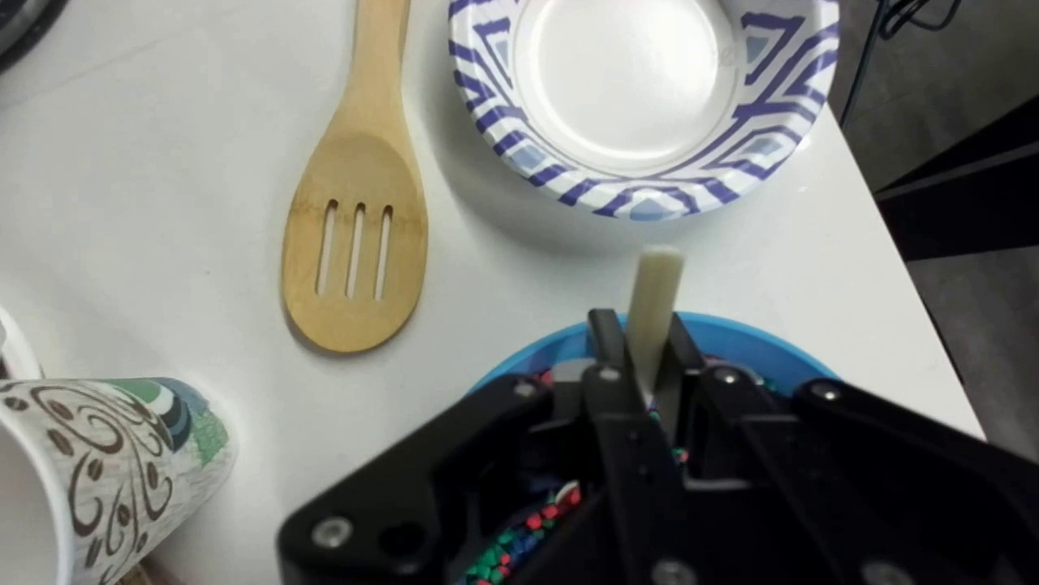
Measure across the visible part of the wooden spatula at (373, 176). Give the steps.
True size ≈ 4.9 cm
Edge pixels: (303, 174), (420, 178)
Size in pixels = √((420 - 303)² + (178 - 174)²) = 117 px
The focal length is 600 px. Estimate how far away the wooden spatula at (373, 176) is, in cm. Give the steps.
Distance = focal length · true size / size in pixels = 600 · 4.9 / 117 = 25.1 cm
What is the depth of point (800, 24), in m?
0.235
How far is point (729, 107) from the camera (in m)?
0.259
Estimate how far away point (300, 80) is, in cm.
26.0
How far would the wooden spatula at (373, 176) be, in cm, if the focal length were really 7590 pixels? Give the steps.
Distance = focal length · true size / size in pixels = 7590 · 4.9 / 117 = 317.9 cm
